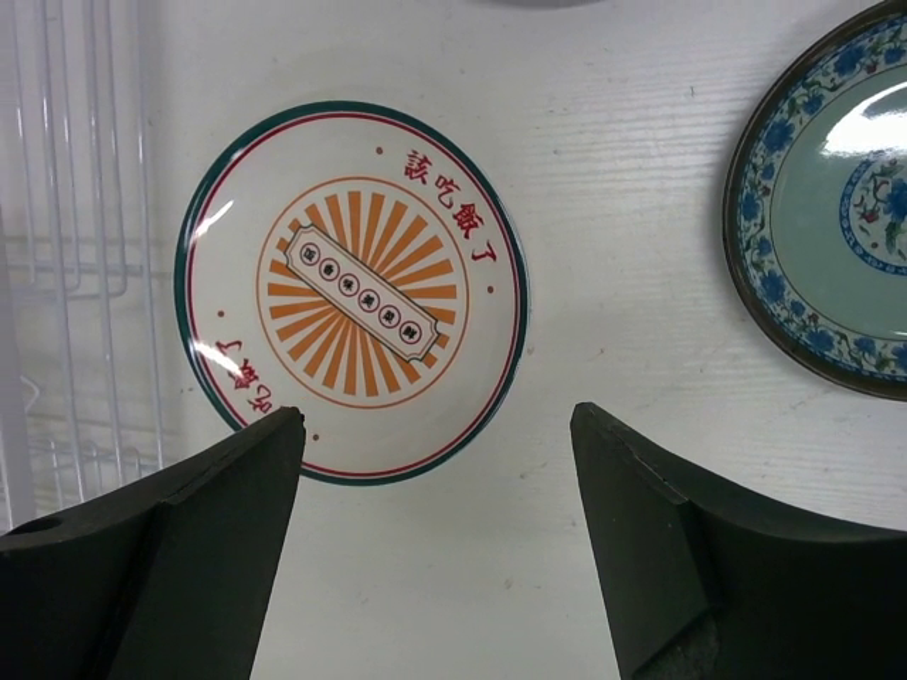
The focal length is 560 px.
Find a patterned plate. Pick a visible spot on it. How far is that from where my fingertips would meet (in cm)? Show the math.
Where the fingertips would meet: at (436, 416), depth ≈ 14.9 cm
Patterned plate: at (817, 183), depth ≈ 22.0 cm
Ahead = object depth - fingertip depth = 22.0 - 14.9 = 7.1 cm
Right of the fingertips ≈ 14.9 cm
Down from the fingertips ≈ -8.3 cm
Straight-line distance = sqrt(ahead^2 + right^2 + down^2) = sqrt(7.1^2 + 14.9^2 + (-8.3)^2) = 18.5 cm
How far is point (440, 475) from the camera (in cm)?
28.7
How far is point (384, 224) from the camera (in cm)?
25.9
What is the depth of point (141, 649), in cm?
7.4
